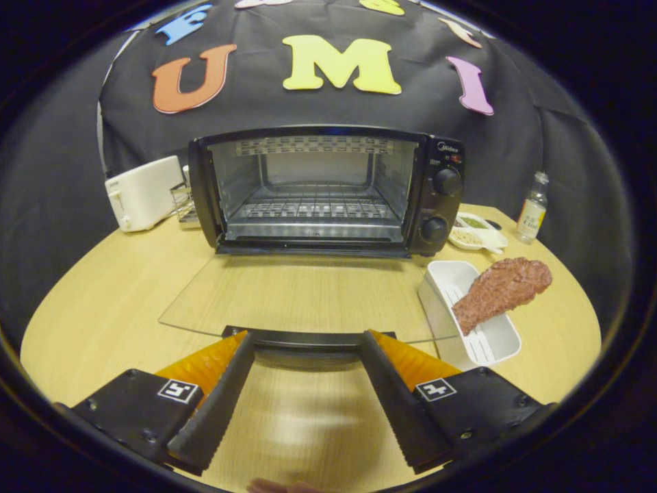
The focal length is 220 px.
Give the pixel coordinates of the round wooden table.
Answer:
(103,315)

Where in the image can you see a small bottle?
(532, 209)

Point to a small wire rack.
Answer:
(184, 204)

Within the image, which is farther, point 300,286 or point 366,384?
point 300,286

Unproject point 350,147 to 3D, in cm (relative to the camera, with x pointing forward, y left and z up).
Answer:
(29.1, -3.5, 16.5)

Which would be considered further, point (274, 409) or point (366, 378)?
point (366, 378)

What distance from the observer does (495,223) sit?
0.429 metres

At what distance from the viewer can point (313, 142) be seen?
285 mm

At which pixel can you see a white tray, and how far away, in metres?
(476, 335), 0.175 metres

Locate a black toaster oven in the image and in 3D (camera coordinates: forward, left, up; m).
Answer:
[330, 188], at (0.433, -0.005, 0.134)

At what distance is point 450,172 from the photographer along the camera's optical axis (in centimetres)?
21.7

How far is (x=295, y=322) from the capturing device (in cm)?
20.6

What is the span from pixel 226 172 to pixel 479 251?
43.7 centimetres

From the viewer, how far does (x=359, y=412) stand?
4.75 inches

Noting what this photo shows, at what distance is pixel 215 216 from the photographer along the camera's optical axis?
255 millimetres

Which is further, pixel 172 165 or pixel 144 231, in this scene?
pixel 172 165

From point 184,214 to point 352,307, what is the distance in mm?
404

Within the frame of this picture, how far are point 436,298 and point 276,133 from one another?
261 mm

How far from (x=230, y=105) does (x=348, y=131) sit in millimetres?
503

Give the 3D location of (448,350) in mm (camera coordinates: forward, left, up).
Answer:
(156, -112, -107)

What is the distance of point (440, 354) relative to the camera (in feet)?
0.551

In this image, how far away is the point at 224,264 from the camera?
0.934 feet

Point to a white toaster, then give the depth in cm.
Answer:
(142,193), 32.9 cm
